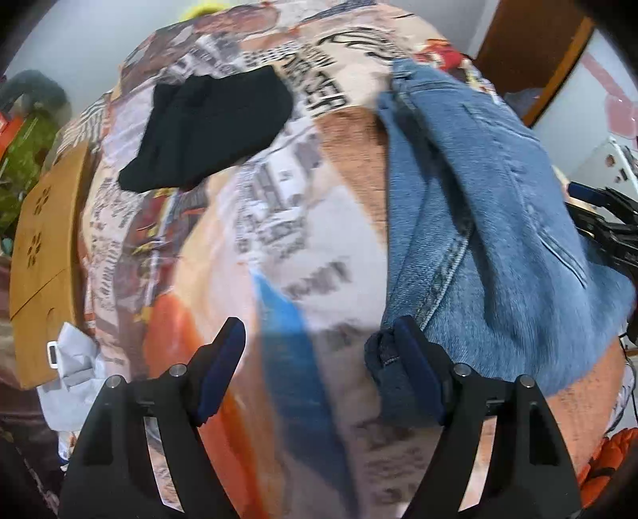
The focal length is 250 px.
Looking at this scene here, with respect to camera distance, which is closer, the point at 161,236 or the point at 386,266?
the point at 386,266

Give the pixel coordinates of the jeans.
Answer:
[498, 239]

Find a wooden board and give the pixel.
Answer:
(44,247)

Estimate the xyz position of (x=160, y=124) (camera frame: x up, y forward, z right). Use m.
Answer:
(0.203, 0.274, -0.242)

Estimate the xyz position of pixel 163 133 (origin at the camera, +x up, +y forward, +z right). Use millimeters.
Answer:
(183, 271, -229)

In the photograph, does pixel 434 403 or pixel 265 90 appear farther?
pixel 265 90

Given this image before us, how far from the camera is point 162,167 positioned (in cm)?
26.3

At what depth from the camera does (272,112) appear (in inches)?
10.85

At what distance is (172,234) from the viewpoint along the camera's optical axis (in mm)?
240

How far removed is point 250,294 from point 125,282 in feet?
0.536

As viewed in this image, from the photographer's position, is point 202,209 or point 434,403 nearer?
point 434,403

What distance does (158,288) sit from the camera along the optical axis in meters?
0.219

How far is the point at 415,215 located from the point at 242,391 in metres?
0.162

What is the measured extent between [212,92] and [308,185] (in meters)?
0.312

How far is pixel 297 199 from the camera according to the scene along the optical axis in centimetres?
20.4

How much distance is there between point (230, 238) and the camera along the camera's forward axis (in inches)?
8.64

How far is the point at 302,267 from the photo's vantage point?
0.157 m

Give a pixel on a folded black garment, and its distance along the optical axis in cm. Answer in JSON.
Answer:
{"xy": [207, 132], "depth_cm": 28.9}

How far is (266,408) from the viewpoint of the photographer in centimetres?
12.8

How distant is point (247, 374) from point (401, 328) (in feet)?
0.353
